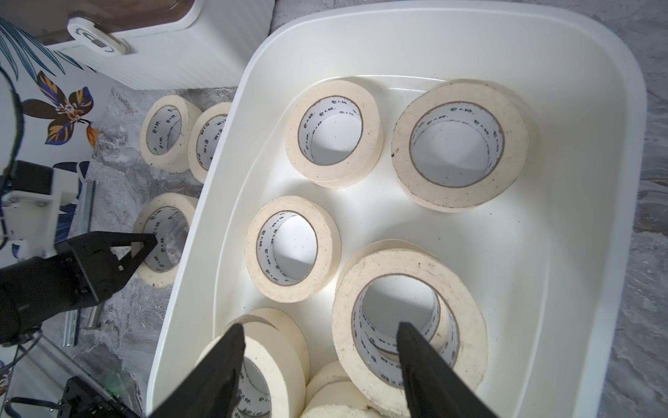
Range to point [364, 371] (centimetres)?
19.1 cm.
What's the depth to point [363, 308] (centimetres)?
26.6 cm.
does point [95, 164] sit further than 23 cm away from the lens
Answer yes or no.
Yes.
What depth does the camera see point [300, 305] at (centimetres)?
29.1 cm.
